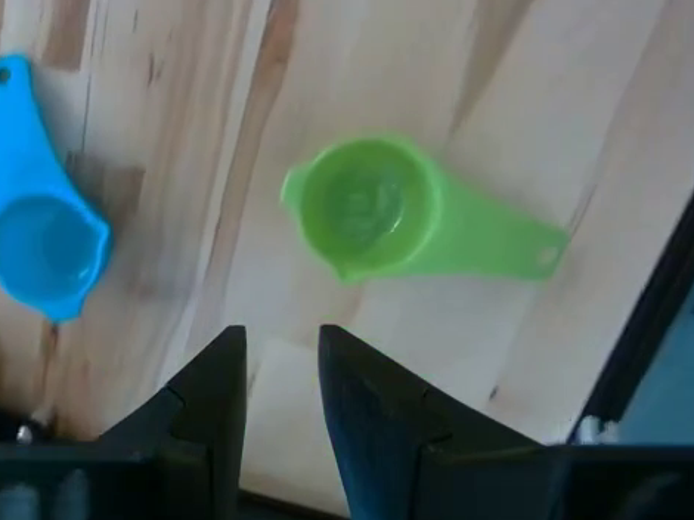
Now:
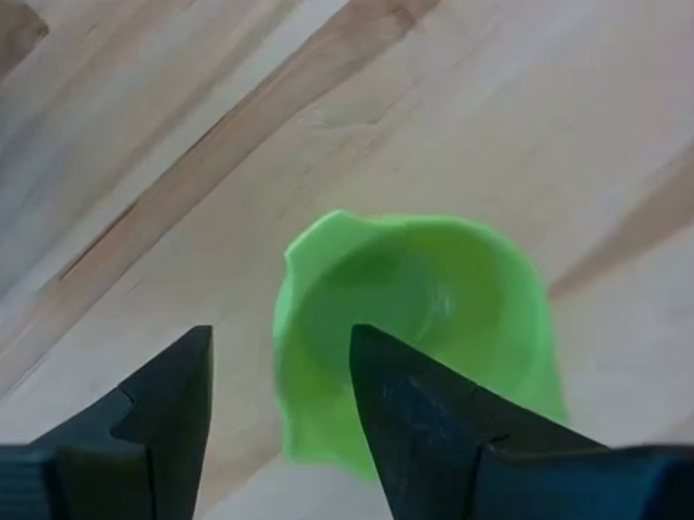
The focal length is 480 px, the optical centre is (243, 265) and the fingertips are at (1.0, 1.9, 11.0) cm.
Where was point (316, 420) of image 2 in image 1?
[352, 261]
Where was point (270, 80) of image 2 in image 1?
[244, 120]
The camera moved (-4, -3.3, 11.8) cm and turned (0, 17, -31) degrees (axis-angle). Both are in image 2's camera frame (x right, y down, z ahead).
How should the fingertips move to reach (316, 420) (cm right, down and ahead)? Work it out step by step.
Match in image 1: (352, 261)
Lens distortion: small
Without the rotation = (352, 261) rotated by (0, -17, 31) degrees = (201, 279)
Shift in y = 279 - 420 = -141 px
Pixels from centre = 279 - 265 = 14 px
Depth = (focal length * move down - pixels from centre * move ahead) / shift = (480 * (-3.3) - 14 * 11.8) / (-141) = (-1584 - 165.2) / (-141) = -1749.2 / (-141) = 12.4 cm
Right of the camera = (x - centre x) * depth / focal length = (316 - 243) * 12.4 / 480 = 1.9 cm
Down from the camera = (y - centre y) * depth / focal length = (420 - 265) * 12.4 / 480 = 4.0 cm
From the fingertips = (right, down, depth) - fingertips = (1.9, 4.0, 12.4) - (1.0, 1.9, 11.0) = (0.9, 2.1, 1.4) cm
Between the fingers? no
